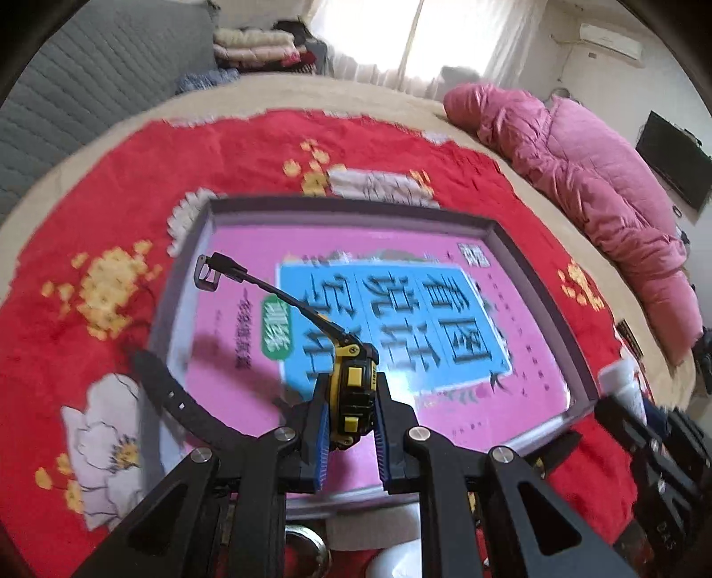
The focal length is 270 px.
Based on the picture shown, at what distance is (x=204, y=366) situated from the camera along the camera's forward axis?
0.143 meters

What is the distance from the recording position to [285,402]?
0.142 m

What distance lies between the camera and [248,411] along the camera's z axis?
134 millimetres

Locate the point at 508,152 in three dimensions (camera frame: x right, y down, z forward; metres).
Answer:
(0.486, -0.496, 0.645)

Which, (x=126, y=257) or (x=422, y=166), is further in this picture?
(x=422, y=166)

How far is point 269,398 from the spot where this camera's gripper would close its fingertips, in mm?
50

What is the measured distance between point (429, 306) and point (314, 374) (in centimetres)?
10.5

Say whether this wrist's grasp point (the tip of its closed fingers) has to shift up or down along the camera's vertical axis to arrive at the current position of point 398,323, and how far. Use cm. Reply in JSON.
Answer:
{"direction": "up", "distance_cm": 2.6}

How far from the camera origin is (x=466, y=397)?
6.49 inches

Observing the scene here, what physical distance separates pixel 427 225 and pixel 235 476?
0.267 meters

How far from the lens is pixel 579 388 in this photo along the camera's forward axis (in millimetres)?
167

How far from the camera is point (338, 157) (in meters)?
0.334

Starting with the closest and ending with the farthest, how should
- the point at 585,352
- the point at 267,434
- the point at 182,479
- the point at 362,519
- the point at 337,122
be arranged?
the point at 182,479, the point at 267,434, the point at 362,519, the point at 585,352, the point at 337,122

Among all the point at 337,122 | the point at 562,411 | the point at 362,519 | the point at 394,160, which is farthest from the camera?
the point at 337,122

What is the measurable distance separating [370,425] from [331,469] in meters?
0.050

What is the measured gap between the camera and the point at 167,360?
0.127 metres

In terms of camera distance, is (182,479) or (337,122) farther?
(337,122)

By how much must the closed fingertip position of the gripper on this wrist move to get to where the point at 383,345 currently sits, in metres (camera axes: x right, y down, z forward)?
(0.020, -0.012, 0.047)

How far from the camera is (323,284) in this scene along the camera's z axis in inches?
7.87

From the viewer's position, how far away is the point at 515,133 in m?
0.600

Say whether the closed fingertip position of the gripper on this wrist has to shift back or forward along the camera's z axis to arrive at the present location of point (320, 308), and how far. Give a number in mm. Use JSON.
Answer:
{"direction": "forward", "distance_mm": 55}

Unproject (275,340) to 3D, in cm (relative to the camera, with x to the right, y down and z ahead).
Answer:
(-4.8, 1.8, 16.4)

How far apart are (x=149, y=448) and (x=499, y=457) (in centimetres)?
14.1

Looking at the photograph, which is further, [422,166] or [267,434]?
[422,166]

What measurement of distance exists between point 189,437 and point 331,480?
79 millimetres

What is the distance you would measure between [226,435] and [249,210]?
18.5 cm

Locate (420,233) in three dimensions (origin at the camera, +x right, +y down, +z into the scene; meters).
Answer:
(0.069, -0.080, 0.266)
